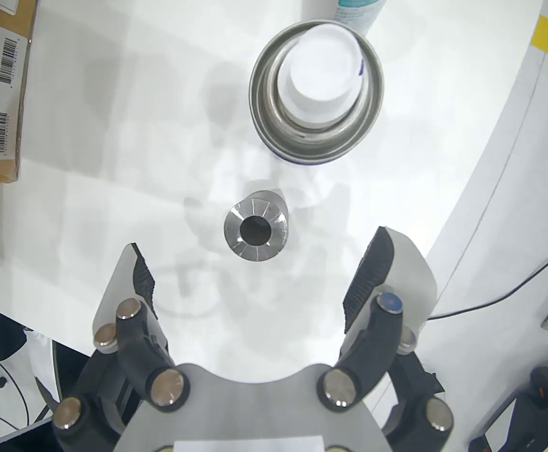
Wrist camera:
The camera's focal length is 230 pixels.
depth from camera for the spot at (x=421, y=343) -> 821 mm.
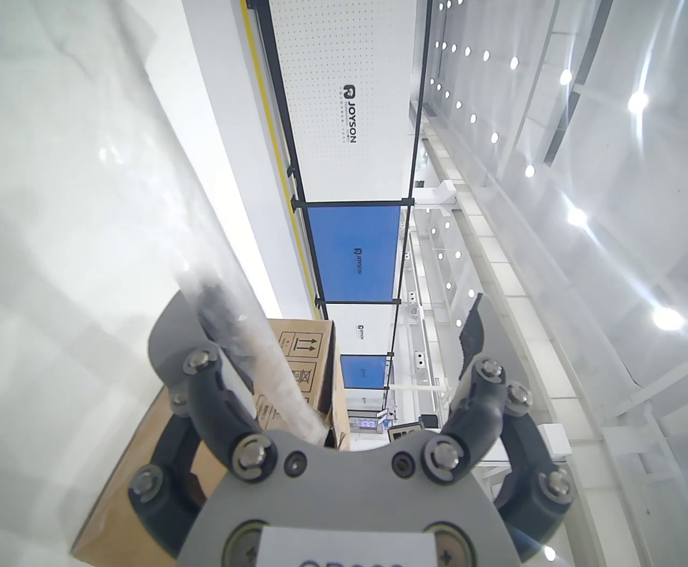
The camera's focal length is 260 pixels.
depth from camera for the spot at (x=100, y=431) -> 186 mm.
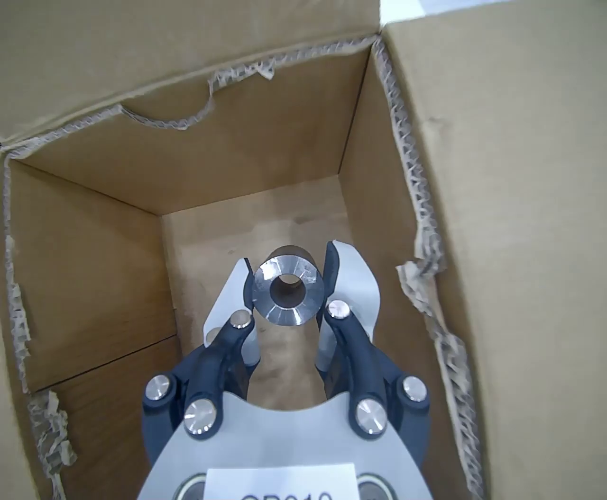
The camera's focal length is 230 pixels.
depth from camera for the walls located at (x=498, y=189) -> 106 mm.
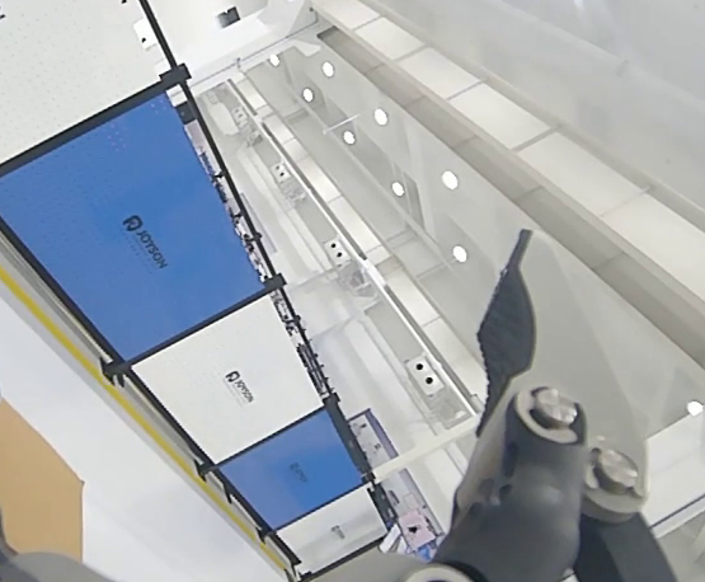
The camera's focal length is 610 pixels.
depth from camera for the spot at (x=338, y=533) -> 6417 mm.
